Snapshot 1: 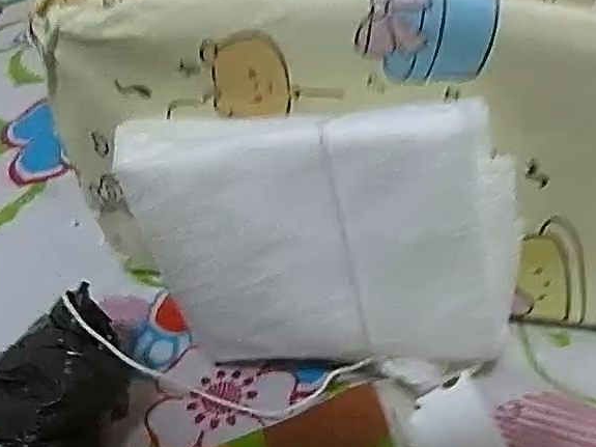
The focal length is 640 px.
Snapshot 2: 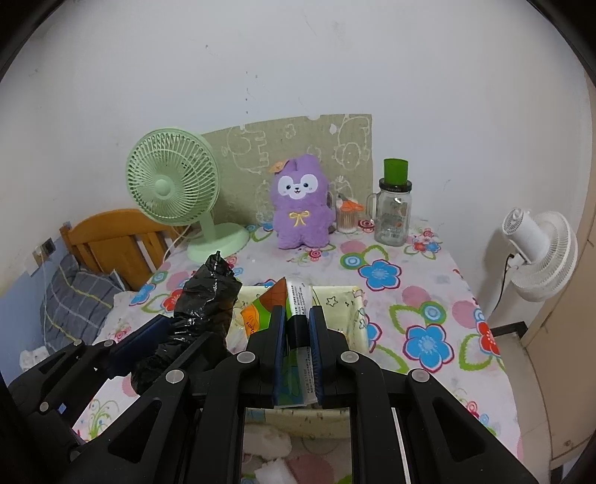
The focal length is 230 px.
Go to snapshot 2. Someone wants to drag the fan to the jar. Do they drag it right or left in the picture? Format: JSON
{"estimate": "right"}
